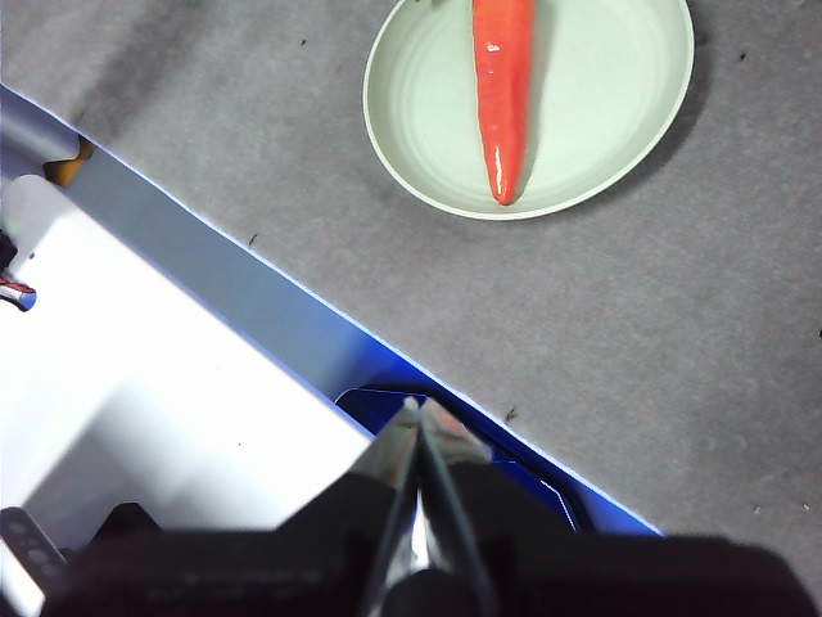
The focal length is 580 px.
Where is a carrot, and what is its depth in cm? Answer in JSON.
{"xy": [504, 90], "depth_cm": 35.3}
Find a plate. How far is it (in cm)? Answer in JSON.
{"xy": [605, 115], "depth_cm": 35.1}
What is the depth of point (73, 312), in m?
0.440
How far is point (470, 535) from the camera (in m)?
0.079
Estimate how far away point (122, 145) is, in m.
0.467
